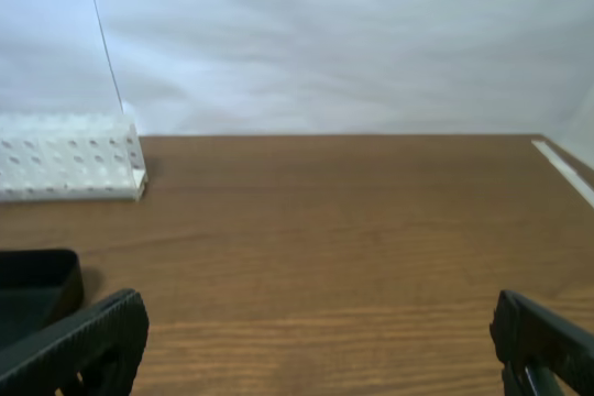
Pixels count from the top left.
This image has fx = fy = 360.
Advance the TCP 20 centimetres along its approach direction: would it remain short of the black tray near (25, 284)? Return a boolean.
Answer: false
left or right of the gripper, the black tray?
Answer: left
